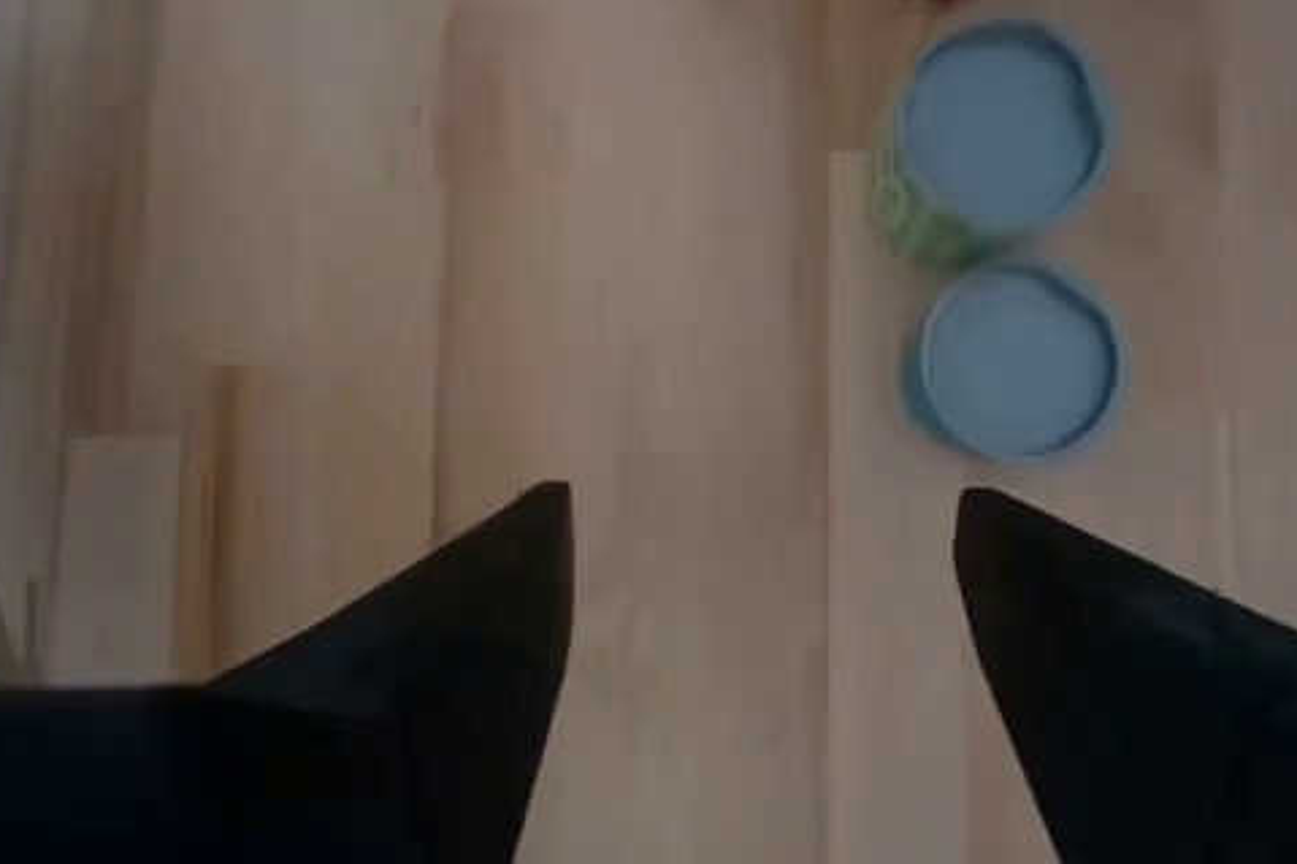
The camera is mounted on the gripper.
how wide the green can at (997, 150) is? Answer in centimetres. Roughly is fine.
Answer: about 7 cm
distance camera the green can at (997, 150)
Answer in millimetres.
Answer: about 265 mm
